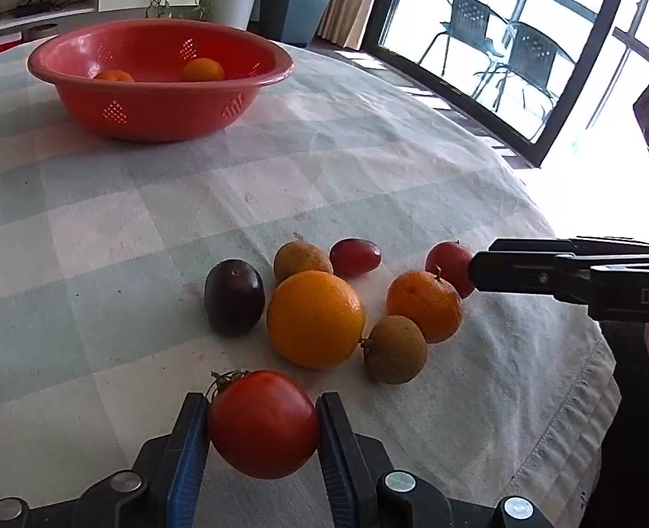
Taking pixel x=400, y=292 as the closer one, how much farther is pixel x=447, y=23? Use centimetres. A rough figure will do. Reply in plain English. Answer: That's about 210 cm.
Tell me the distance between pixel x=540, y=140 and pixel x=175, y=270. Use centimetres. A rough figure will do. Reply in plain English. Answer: My estimate is 227 cm.
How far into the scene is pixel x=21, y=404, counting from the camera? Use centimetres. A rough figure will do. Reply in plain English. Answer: Close to 11 cm.
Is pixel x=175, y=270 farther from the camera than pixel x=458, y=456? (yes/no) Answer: Yes.
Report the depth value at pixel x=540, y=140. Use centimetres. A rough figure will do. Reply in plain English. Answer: Pixel x=540, y=140 sits about 192 cm away.
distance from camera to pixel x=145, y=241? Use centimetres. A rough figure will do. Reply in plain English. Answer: 19 cm from the camera.
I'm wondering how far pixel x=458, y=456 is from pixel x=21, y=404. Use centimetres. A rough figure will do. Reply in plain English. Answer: 18 cm or so.
